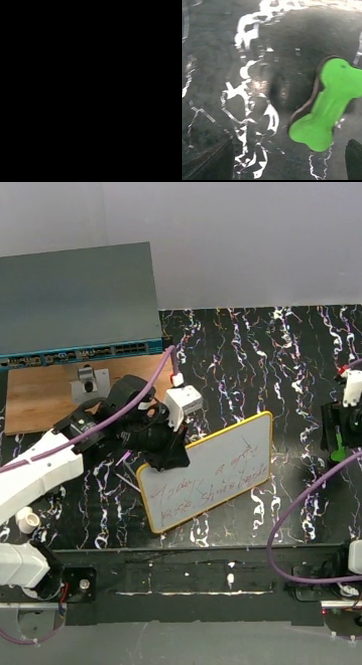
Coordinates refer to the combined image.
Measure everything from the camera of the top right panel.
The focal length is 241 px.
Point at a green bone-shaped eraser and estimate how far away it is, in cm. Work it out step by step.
Pixel: (329, 103)
Opposite edges: (306, 145), (350, 65)
Size in pixels = sqrt((350 - 306)**2 + (145 - 65)**2) = 91 px
Physical size ~ 7.1 cm
Depth = focal length * physical size / size in pixels = 241 * 7.1 / 91 = 18.8 cm
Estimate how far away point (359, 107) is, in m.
0.202
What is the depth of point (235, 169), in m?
0.235
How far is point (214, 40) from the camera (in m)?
0.193
